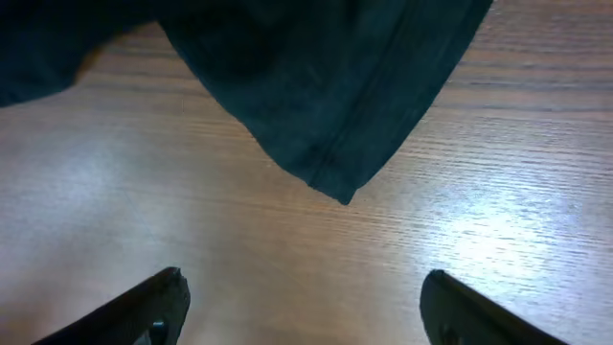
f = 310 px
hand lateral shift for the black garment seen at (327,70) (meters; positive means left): -0.01
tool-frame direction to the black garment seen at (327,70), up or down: up
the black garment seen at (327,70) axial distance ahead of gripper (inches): 4
